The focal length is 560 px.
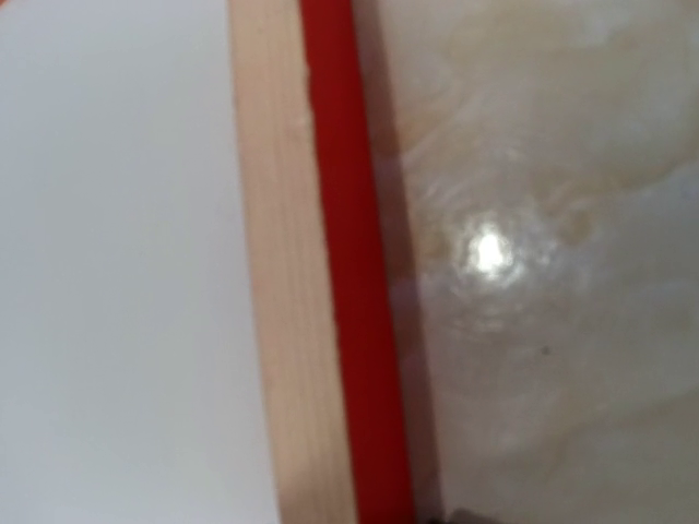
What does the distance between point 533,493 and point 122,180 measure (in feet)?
0.40

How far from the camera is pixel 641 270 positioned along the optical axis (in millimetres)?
78

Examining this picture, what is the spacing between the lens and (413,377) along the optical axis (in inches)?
3.85

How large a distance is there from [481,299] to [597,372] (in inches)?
0.88

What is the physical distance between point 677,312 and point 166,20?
132 millimetres

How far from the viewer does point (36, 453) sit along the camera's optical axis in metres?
0.16

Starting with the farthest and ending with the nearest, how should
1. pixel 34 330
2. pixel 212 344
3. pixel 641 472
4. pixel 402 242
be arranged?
pixel 34 330 → pixel 212 344 → pixel 402 242 → pixel 641 472

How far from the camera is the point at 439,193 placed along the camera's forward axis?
3.77 inches

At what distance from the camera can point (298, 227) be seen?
8.8 cm

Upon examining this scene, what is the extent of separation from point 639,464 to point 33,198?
0.18 m

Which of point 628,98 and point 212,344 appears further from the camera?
point 212,344

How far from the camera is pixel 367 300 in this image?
3.70 inches

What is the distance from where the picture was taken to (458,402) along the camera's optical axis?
9.3 cm

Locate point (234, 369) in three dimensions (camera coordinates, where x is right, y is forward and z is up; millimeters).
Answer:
(-24, 119, -23)

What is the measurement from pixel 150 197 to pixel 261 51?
5.8 centimetres

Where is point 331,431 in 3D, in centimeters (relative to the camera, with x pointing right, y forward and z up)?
(-0.2, 8.4, -2.6)

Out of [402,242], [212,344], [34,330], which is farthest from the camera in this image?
[34,330]

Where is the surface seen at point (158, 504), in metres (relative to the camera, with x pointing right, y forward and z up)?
(-0.047, 0.132, -0.062)

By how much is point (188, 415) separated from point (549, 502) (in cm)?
8.2

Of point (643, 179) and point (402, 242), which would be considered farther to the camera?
point (402, 242)

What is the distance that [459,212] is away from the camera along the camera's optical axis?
0.09 meters

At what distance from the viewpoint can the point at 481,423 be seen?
0.298 ft
